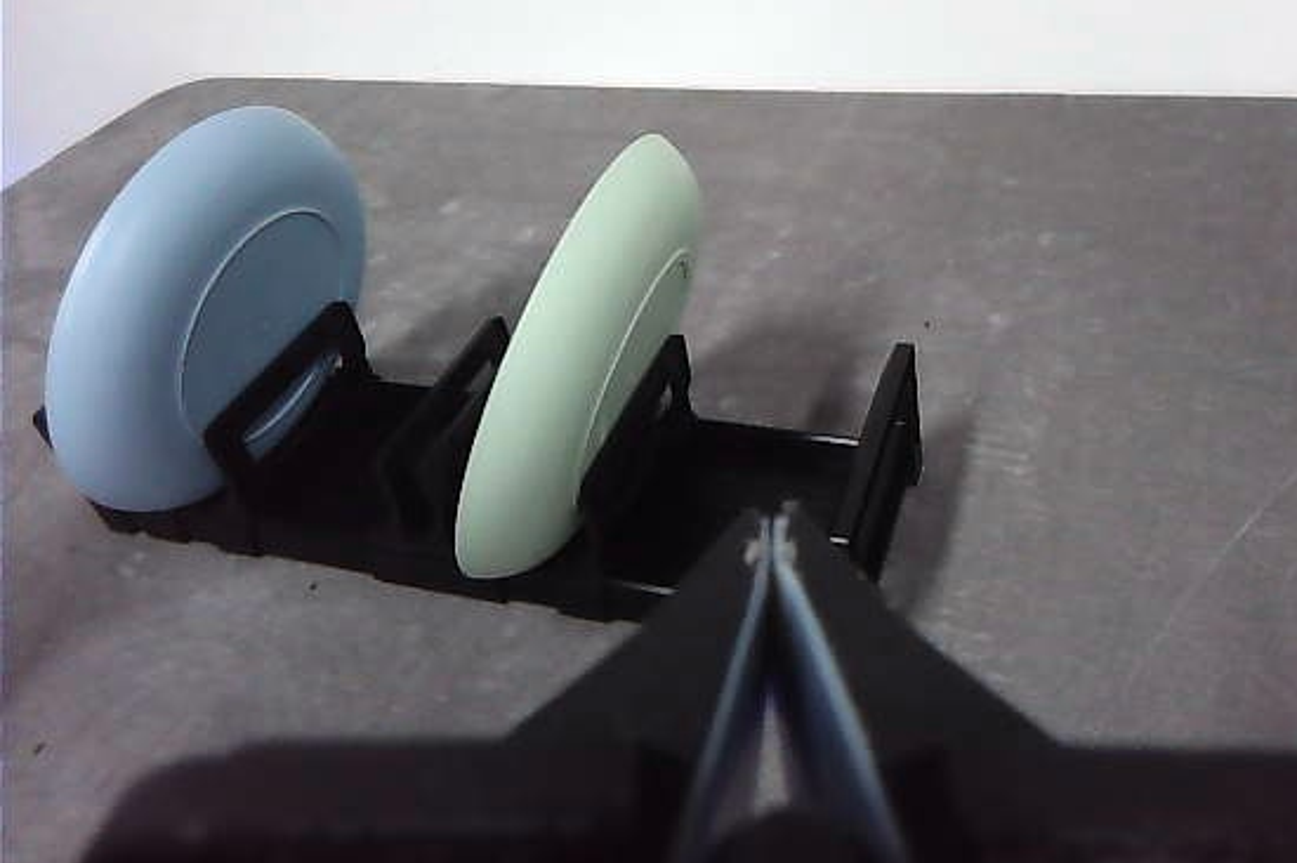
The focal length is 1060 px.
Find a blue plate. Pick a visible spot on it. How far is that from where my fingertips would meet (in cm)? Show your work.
Where the fingertips would meet: pixel (782, 587), depth ≈ 12.3 cm
Blue plate: pixel (232, 234), depth ≈ 45.0 cm
Forward = object depth - fingertip depth = 45.0 - 12.3 = 32.7 cm
Right of the fingertips ≈ -22.9 cm
Down from the fingertips ≈ -7.1 cm
Distance = √(forward² + right² + down²) = √(32.7² + (-22.9)² + (-7.1)²) = 40.5 cm
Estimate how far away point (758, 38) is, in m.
0.842
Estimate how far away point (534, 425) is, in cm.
35.7
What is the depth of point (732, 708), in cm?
9.4
